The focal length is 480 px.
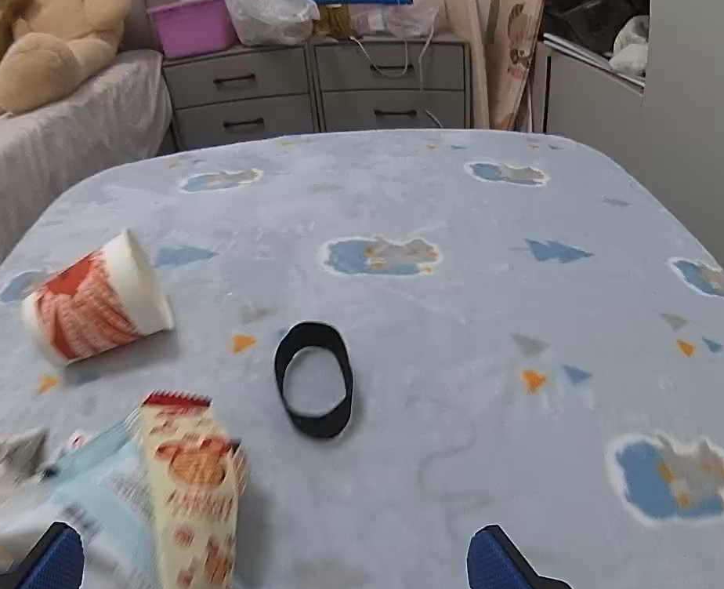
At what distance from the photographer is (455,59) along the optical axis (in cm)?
134.2

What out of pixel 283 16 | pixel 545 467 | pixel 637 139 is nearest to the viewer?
pixel 545 467

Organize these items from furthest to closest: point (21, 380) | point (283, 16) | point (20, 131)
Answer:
point (283, 16), point (20, 131), point (21, 380)

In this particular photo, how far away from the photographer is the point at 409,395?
0.249 meters

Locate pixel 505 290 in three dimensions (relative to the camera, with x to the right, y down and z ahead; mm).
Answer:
(98, -6, 320)

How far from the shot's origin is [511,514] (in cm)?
19.2

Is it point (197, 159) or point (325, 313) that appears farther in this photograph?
point (197, 159)

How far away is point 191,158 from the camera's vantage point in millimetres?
556

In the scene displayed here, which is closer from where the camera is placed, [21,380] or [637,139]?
[21,380]

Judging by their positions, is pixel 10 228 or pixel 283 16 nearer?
pixel 10 228

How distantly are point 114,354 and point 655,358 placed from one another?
35.2 cm

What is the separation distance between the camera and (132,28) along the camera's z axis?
4.263ft

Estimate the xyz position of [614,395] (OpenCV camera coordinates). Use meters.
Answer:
(0.147, 0.049, 0.246)

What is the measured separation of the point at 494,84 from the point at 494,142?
104.7 centimetres

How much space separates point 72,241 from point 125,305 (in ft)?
0.747

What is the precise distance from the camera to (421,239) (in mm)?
373

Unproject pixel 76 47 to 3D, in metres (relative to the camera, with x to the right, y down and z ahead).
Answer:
(-0.698, -0.707, 0.999)

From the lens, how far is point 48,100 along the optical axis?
34.48 inches

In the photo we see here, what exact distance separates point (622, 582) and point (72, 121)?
1.146 meters

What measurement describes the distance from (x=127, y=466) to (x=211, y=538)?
0.054 m

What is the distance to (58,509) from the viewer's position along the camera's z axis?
0.133 meters

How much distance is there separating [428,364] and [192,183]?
0.345 metres

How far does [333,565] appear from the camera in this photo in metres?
0.175
